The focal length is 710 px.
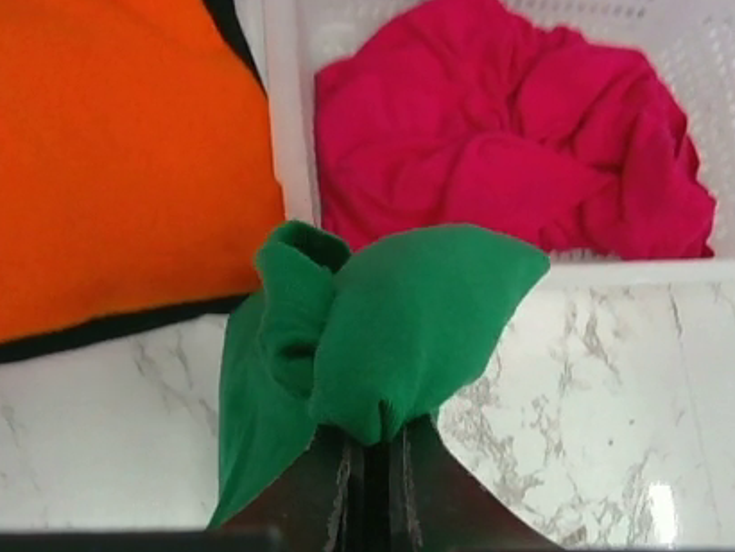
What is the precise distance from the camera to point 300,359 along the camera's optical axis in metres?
0.14

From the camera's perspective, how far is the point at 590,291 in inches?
19.79

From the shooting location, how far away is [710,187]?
511mm

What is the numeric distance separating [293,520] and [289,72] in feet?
1.12

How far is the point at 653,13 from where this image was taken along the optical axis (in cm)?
54.0

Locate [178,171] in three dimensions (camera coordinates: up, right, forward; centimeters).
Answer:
(5.4, -9.8, 37.2)

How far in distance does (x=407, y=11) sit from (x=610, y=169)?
0.18m

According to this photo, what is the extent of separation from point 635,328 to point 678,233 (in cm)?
7.7

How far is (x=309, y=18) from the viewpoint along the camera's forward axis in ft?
1.62

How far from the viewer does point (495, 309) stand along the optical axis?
151 millimetres

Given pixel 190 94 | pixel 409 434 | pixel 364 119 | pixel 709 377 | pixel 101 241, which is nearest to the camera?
pixel 409 434

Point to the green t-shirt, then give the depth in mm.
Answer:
(379, 341), 127 mm

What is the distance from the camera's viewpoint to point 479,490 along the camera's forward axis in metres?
0.09

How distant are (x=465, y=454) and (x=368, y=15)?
12.45 inches

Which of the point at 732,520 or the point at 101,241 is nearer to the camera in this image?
the point at 101,241

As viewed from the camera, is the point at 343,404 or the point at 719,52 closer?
the point at 343,404

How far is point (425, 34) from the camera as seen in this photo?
1.607ft

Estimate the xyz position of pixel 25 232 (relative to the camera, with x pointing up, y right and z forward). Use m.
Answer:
(0.021, -0.168, 0.349)

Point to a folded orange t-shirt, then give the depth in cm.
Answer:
(38, 117), 36.7 cm
